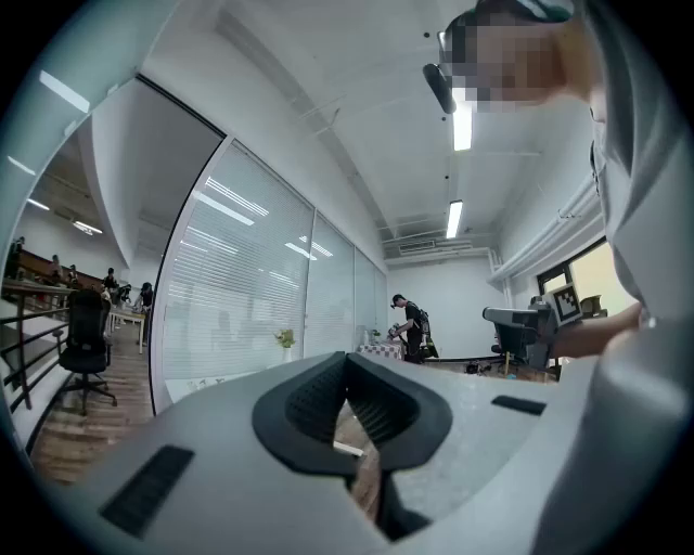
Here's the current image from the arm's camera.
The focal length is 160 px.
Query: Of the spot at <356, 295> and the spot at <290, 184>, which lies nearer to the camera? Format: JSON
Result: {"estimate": "spot at <290, 184>"}
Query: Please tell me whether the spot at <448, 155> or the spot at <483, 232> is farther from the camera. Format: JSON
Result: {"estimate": "spot at <483, 232>"}
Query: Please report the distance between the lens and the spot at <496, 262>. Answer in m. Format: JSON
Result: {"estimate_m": 3.21}
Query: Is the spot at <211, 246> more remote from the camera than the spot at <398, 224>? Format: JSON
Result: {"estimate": false}
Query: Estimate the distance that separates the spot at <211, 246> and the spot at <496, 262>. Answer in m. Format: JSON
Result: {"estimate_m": 5.11}
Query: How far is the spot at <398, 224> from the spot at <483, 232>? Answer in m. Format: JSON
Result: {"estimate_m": 2.23}
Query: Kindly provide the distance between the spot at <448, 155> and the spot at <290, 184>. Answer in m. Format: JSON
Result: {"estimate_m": 2.32}
